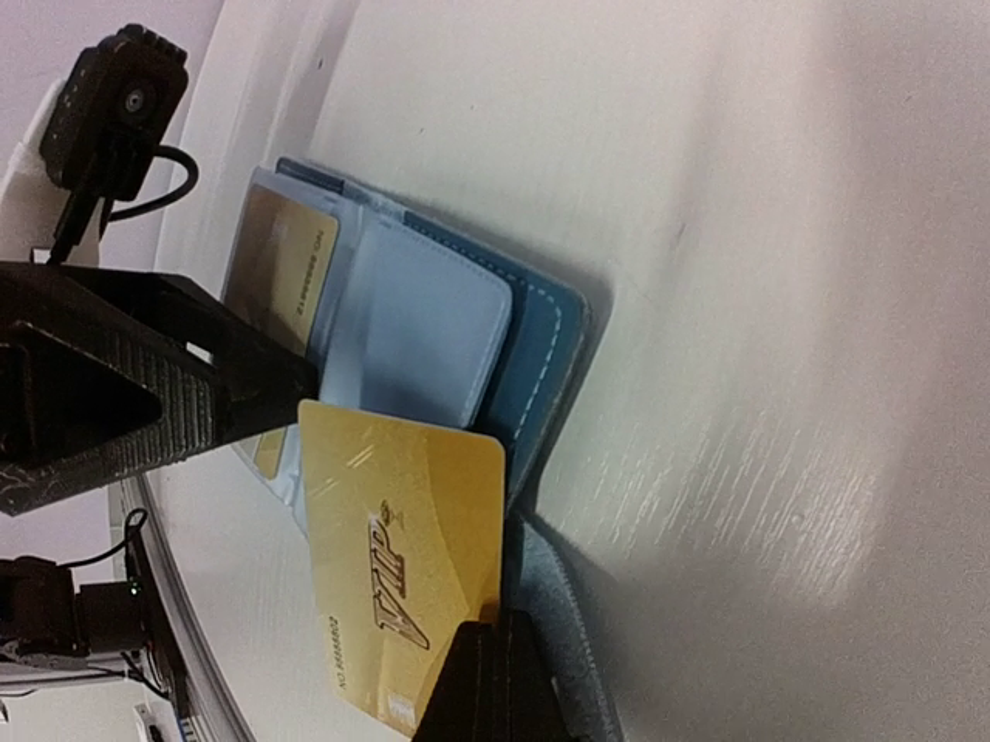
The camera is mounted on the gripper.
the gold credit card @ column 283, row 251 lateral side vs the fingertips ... left
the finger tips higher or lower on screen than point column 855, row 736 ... higher
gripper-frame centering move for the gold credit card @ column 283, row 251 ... left: 6.0 cm, up: 5.3 cm
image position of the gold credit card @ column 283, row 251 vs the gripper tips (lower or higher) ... higher
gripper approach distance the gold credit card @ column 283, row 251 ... 9.5 cm
